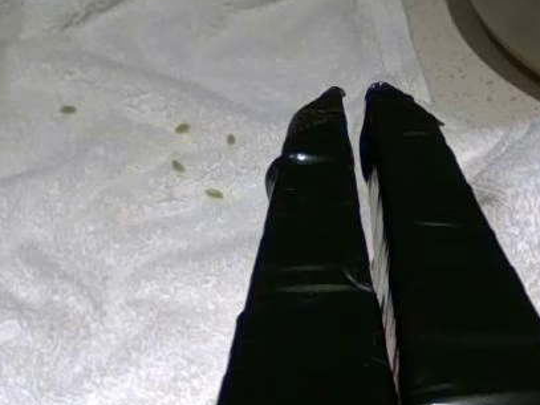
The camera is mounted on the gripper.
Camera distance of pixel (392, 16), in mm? 504 millimetres
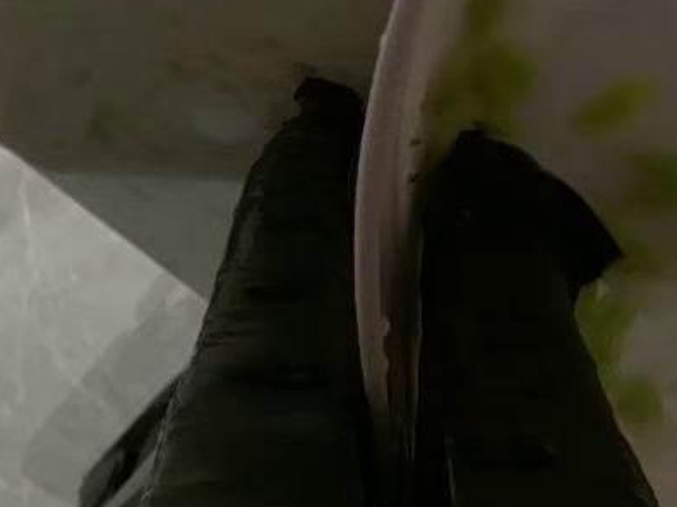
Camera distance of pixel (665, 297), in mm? 154 millimetres
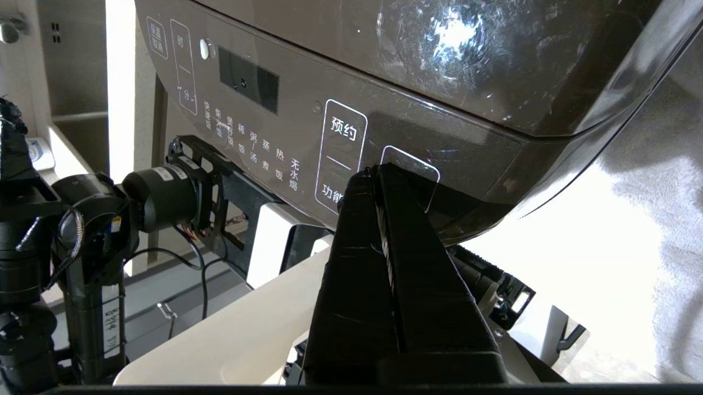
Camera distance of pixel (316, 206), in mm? 178 millimetres
